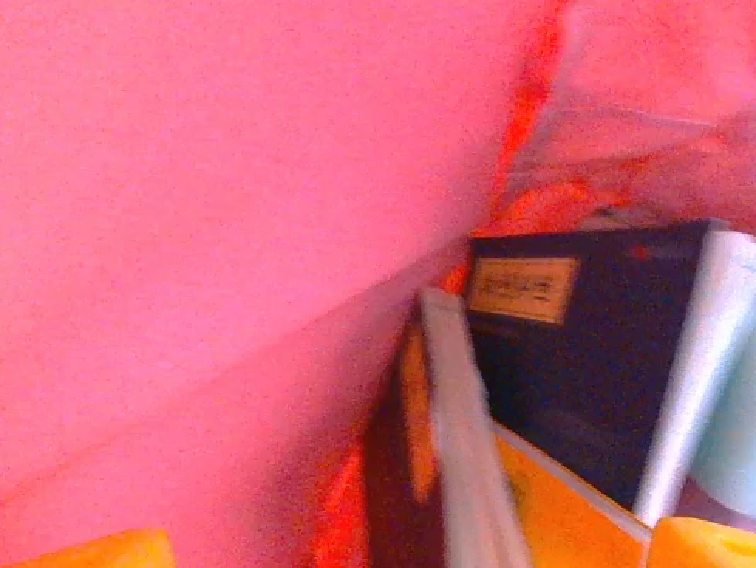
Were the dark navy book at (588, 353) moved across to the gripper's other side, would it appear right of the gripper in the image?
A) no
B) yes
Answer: A) no
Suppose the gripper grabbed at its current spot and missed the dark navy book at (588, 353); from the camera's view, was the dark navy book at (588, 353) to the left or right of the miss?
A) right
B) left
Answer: A) right
